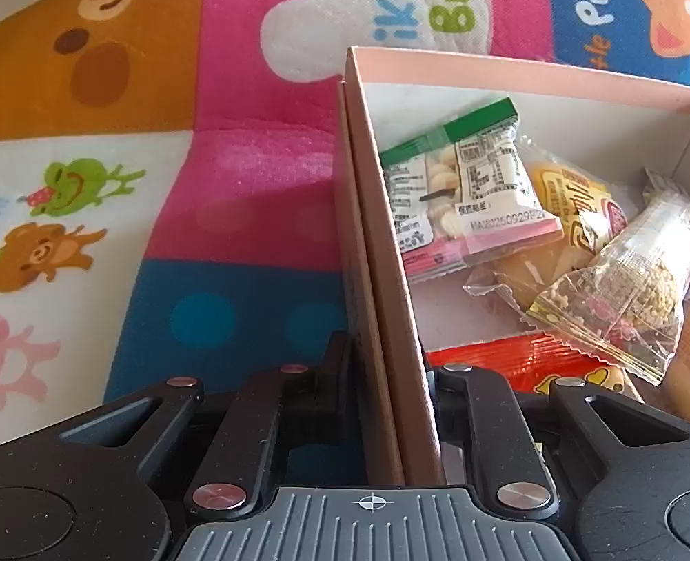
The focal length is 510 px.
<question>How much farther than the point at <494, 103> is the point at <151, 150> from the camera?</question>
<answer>4.9cm farther.</answer>
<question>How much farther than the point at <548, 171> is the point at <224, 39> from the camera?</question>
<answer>6.1cm farther.</answer>
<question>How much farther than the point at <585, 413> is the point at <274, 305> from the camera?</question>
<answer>10.7cm farther.</answer>
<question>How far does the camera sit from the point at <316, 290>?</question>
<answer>It's roughly 19.1cm from the lens.</answer>
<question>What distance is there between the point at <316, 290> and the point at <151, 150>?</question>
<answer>About 13.0cm apart.</answer>
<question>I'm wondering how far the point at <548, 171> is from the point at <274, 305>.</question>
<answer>That's roughly 11.8cm.</answer>
